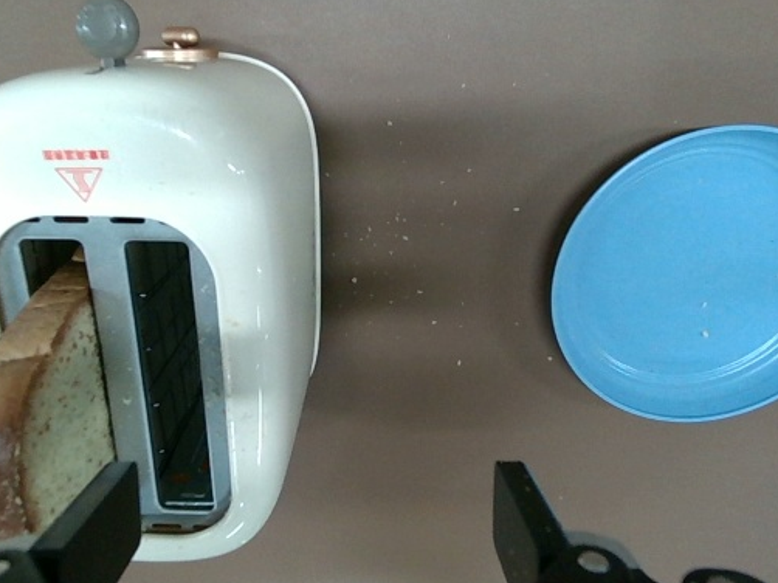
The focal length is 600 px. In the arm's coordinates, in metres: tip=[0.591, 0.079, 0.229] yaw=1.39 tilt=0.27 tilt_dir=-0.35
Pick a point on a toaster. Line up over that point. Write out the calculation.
Toaster: pixel (244, 227)
Going straight down, the gripper lands at: (356, 213)
Error right in the image ≈ -0.035 m
Error up in the image ≈ 0.045 m (measured in the arm's xy plane; from this camera angle, the point appears below the landing spot)
Image right, in the arm's axes = (cos(yaw), sin(yaw)) = (cos(1.39), sin(1.39)) = (0.180, 0.984)
Image up, in the arm's axes = (-sin(yaw), cos(yaw)) = (-0.984, 0.180)
Move = error right × image right + error up × image up = -0.035 × (0.180, 0.984) + 0.045 × (-0.984, 0.180) = (-0.051, -0.026) m
Goal = tip + move = (0.591, 0.079) + (-0.051, -0.026) = (0.540, 0.053) m
Length of the move = √((-0.051)² + (-0.026)²) = 0.057 m
Lined up to begin with (within 0.02 m)? 0.057 ≥ 0.02, so no
